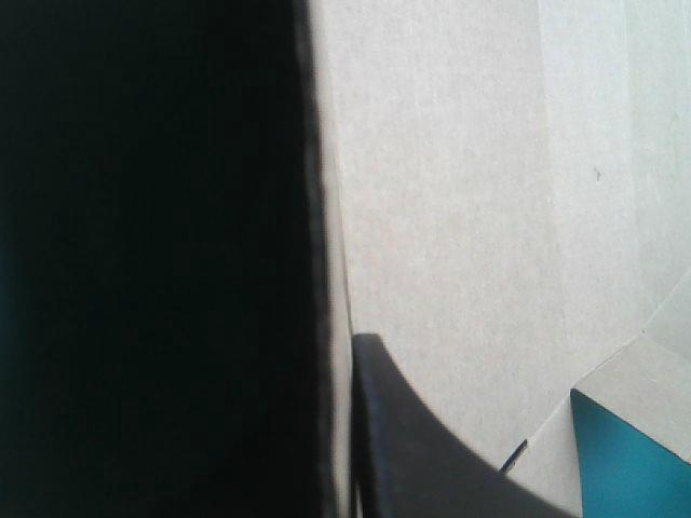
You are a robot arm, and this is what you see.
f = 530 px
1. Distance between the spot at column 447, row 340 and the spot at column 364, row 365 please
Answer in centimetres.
Roughly 11.8 cm.
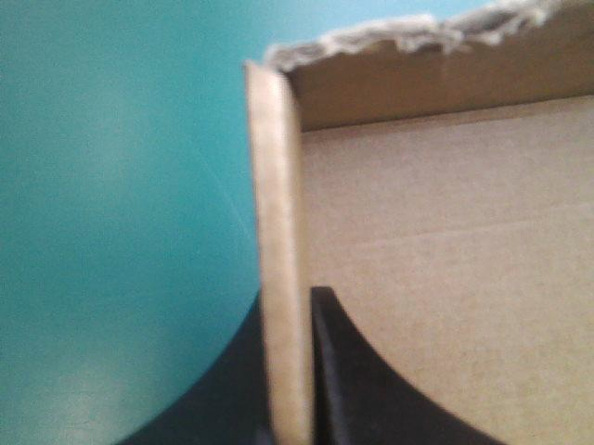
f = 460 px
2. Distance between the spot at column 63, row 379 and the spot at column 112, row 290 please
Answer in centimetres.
Roughly 5.9 cm.
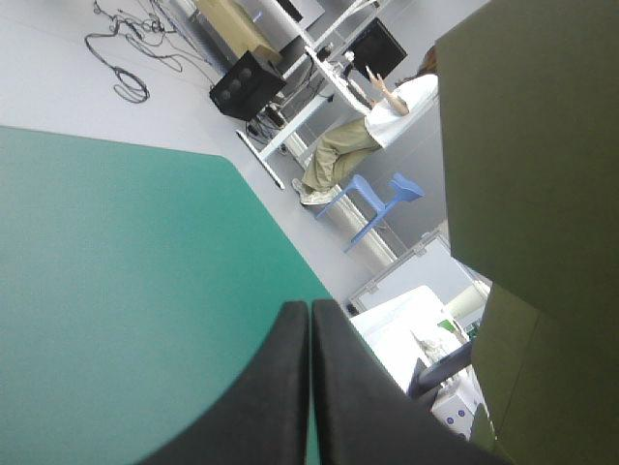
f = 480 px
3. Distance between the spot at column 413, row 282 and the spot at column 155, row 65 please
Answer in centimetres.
Roughly 225.6 cm.
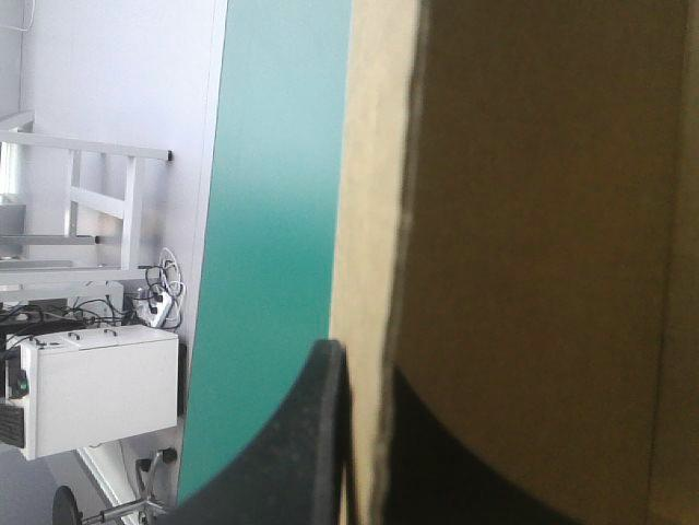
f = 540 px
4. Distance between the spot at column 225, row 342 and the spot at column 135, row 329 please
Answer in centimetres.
Roughly 228.5 cm.
